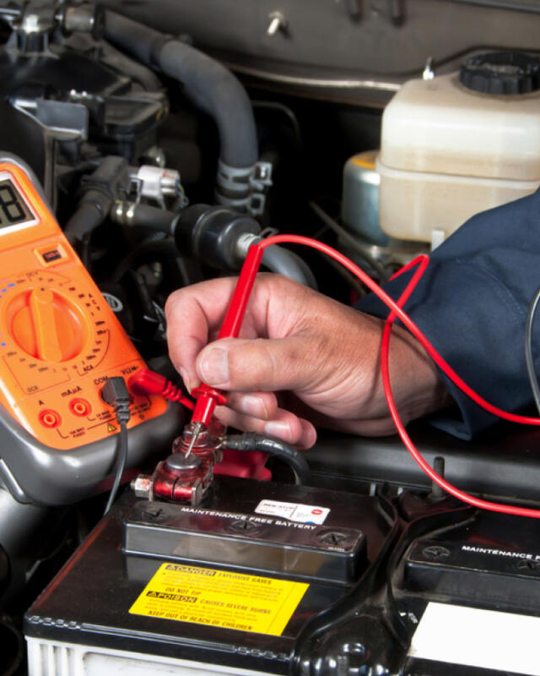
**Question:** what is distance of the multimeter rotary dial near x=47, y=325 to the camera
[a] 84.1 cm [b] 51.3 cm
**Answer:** a

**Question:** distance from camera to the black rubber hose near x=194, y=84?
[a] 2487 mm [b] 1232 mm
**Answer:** b

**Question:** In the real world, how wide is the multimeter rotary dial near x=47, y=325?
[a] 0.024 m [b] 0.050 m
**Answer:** b

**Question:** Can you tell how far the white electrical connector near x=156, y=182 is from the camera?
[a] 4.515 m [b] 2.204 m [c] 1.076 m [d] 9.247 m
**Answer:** c

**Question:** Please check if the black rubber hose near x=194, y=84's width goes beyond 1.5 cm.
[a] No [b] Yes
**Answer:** b

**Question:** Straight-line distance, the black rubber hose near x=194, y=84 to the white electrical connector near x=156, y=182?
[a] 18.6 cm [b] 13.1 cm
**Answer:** a

